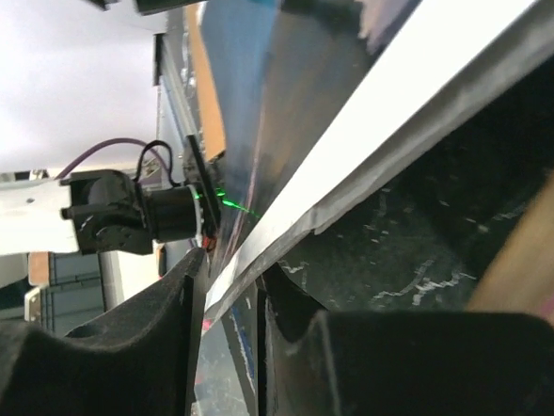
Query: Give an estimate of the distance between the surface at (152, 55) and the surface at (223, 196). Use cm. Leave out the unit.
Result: 35.1
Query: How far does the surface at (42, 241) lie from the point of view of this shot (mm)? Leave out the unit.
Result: 379
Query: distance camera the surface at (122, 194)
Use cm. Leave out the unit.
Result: 40.1
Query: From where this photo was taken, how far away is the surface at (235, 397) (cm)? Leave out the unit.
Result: 46.9
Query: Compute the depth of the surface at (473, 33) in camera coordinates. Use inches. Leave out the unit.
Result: 4.3
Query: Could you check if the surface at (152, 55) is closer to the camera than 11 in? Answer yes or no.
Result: No
